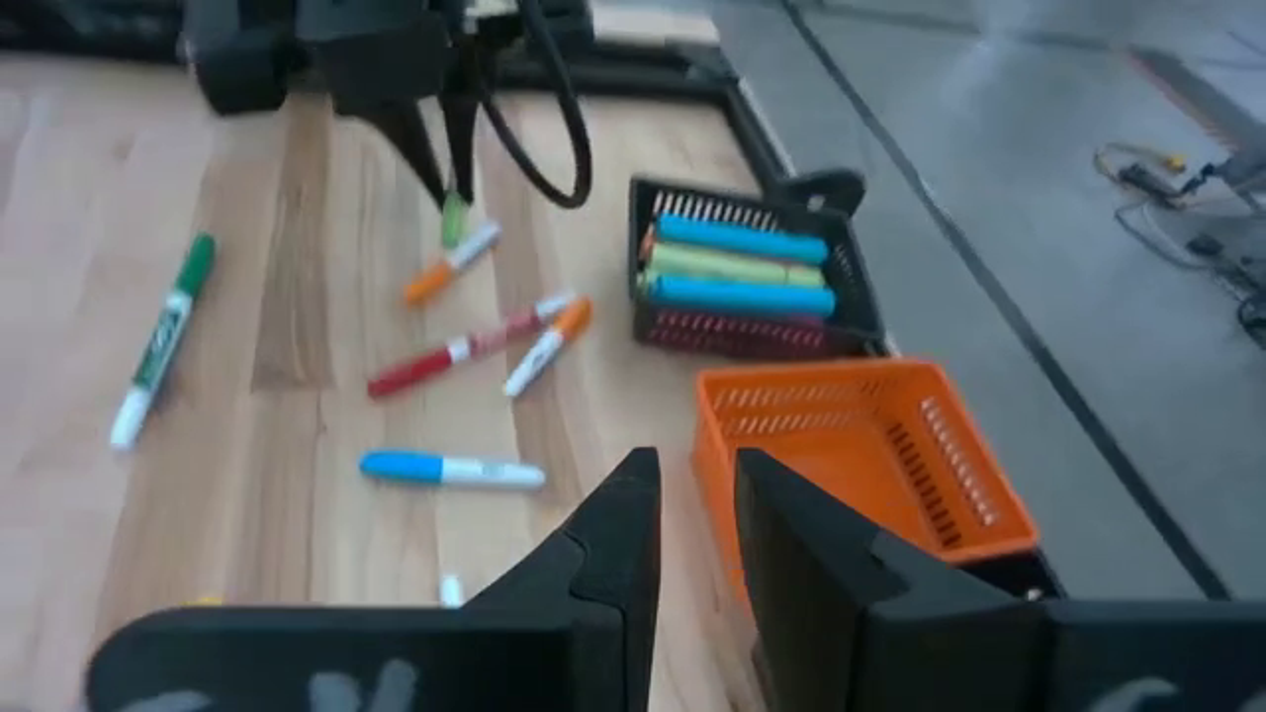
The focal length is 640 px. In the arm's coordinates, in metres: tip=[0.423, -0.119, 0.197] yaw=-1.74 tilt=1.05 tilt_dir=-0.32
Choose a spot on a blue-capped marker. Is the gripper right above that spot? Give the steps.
Blue-capped marker: at (402, 465)
Going straight down, the gripper lands at: (534, 705)
Error right in the picture: about -0.075 m
Error up in the picture: about 0.098 m
Picture right, in the arm's axes = (cos(yaw), sin(yaw)) = (cos(-1.74), sin(-1.74)) = (-0.168, -0.986)
Picture up, in the arm's axes = (-sin(yaw), cos(yaw)) = (0.986, -0.168)
Move = error right * picture right + error up * picture up = -0.075 * (-0.168, -0.986) + 0.098 * (0.986, -0.168) = (0.109, 0.057) m
Target = tip + move = (0.423, -0.119) + (0.109, 0.057) = (0.532, -0.062) m
Distance to move = sqrt(0.109^2 + 0.057^2) = 0.123 m
Lined up (within 0.02 m)? 0.123 >= 0.02, so no
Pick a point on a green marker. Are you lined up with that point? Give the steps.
Green marker: at (165, 339)
Going straight down, the gripper lands at: (534, 705)
Error right in the picture: about -0.204 m
Error up in the picture: about 0.154 m
Picture right, in the arm's axes = (cos(yaw), sin(yaw)) = (cos(-1.74), sin(-1.74)) = (-0.168, -0.986)
Picture up, in the arm's axes = (-sin(yaw), cos(yaw)) = (0.986, -0.168)
Move = error right * picture right + error up * picture up = -0.204 * (-0.168, -0.986) + 0.154 * (0.986, -0.168) = (0.186, 0.175) m
Target = tip + move = (0.423, -0.119) + (0.186, 0.175) = (0.609, 0.056) m
Distance to move = sqrt(0.186^2 + 0.175^2) = 0.255 m
Lined up (within 0.02 m)? 0.255 >= 0.02, so no
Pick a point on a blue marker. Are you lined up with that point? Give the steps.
Blue marker: at (784, 246)
Going straight down, the gripper lands at: (534, 705)
Error right in the picture: about 0.135 m
Error up in the picture: about 0.278 m
Picture right, in the arm's axes = (cos(yaw), sin(yaw)) = (cos(-1.74), sin(-1.74)) = (-0.168, -0.986)
Picture up, in the arm's axes = (-sin(yaw), cos(yaw)) = (0.986, -0.168)
Move = error right * picture right + error up * picture up = 0.135 * (-0.168, -0.986) + 0.278 * (0.986, -0.168) = (0.251, -0.180) m
Target = tip + move = (0.423, -0.119) + (0.251, -0.180) = (0.674, -0.299) m
Distance to move = sqrt(0.251^2 + (-0.180)^2) = 0.309 m
Lined up (within 0.02 m)? 0.309 >= 0.02, so no
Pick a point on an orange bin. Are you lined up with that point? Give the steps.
Orange bin: at (863, 424)
Going straight down, the gripper lands at: (534, 705)
Error right in the picture: about 0.182 m
Error up in the picture: about 0.158 m
Picture right, in the arm's axes = (cos(yaw), sin(yaw)) = (cos(-1.74), sin(-1.74)) = (-0.168, -0.986)
Picture up, in the arm's axes = (-sin(yaw), cos(yaw)) = (0.986, -0.168)
Move = error right * picture right + error up * picture up = 0.182 * (-0.168, -0.986) + 0.158 * (0.986, -0.168) = (0.125, -0.206) m
Target = tip + move = (0.423, -0.119) + (0.125, -0.206) = (0.548, -0.325) m
Distance to move = sqrt(0.125^2 + (-0.206)^2) = 0.241 m
Lined up (within 0.02 m)? 0.241 >= 0.02, so no
